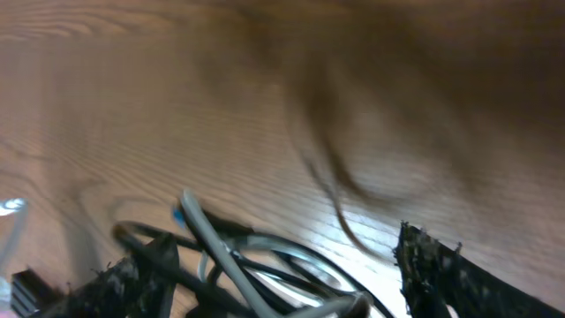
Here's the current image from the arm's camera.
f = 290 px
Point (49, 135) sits 43.2 centimetres from the camera.
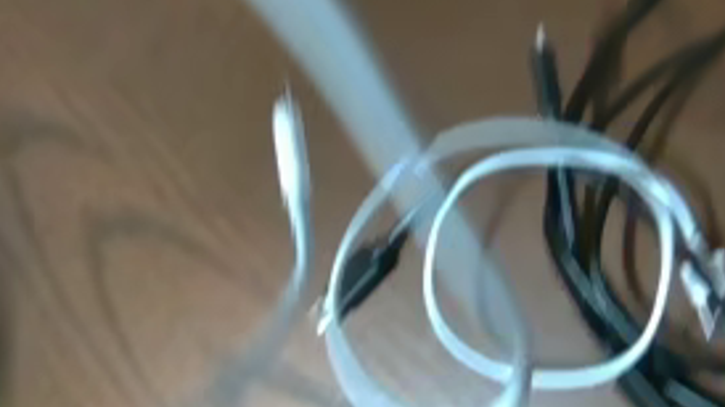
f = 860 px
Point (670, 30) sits 31.9 centimetres from the camera.
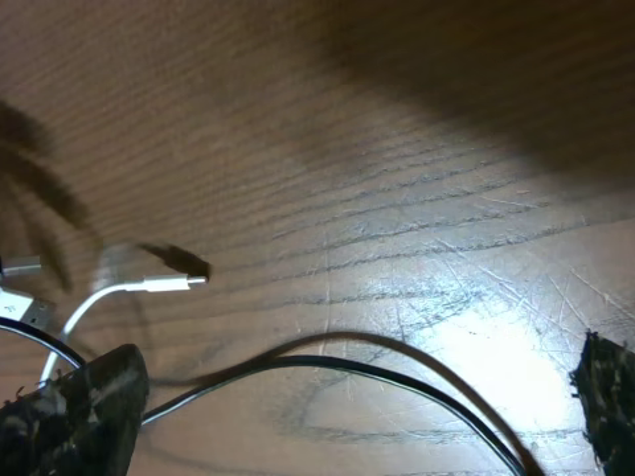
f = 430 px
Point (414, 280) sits 15.2 centimetres from the camera.
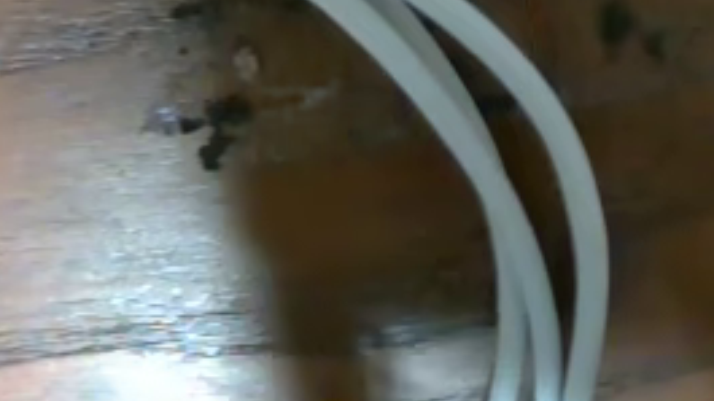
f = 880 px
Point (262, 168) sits 8.9 centimetres from the camera.
